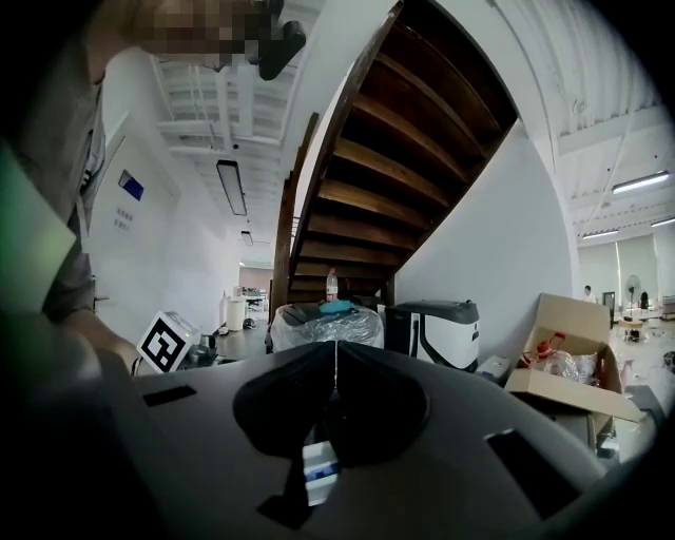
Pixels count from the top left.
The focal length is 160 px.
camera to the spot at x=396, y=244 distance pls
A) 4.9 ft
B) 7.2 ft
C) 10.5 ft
A
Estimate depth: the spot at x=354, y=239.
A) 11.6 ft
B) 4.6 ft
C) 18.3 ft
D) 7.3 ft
B
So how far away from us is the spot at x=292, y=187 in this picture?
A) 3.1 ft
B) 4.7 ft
B
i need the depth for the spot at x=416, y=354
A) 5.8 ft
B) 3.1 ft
B
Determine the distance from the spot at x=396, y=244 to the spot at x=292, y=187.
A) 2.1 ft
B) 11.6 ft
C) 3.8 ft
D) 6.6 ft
C
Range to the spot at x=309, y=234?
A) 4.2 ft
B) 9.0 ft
A
